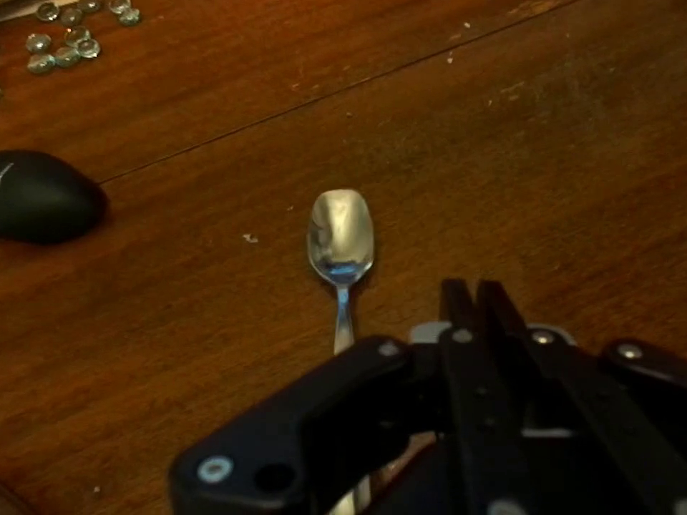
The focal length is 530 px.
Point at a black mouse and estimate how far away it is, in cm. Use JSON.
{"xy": [23, 197], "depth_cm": 32.1}
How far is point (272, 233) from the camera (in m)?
0.326
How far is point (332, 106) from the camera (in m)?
0.372
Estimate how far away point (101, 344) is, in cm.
30.0
